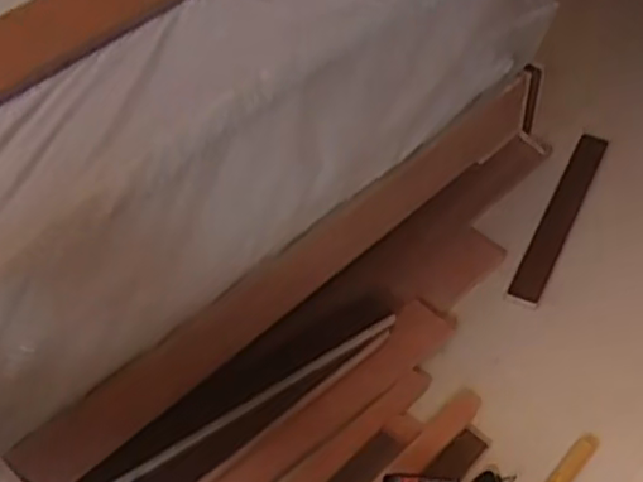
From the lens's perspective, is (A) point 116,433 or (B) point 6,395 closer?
(B) point 6,395

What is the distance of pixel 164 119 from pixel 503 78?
57.3 cm

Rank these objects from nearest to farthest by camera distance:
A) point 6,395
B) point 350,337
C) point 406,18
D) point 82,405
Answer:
point 6,395 → point 82,405 → point 406,18 → point 350,337

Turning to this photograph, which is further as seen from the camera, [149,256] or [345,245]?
[345,245]

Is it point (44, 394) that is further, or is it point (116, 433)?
point (116, 433)

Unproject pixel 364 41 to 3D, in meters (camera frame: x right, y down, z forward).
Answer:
(0.063, -0.277, 1.215)

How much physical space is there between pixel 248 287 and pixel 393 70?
0.376 m

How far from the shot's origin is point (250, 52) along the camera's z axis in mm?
1140

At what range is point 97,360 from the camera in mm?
1088

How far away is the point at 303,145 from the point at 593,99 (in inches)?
36.65

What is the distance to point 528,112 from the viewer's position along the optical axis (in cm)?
156.5

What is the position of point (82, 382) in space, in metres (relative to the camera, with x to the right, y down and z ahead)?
(-0.283, 0.174, 1.087)

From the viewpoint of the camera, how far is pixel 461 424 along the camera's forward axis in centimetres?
135.4

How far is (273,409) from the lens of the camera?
136.8cm

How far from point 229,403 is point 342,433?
0.604 ft

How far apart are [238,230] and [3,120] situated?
0.296 meters

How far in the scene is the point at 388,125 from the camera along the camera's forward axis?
1.273m

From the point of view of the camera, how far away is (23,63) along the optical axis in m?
1.182

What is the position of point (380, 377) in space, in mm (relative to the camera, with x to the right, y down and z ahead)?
(99, 227, 1406)

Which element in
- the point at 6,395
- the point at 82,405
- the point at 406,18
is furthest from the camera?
the point at 406,18

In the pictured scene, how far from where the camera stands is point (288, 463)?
4.398ft

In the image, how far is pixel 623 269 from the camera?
164.3cm

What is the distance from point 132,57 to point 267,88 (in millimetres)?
164
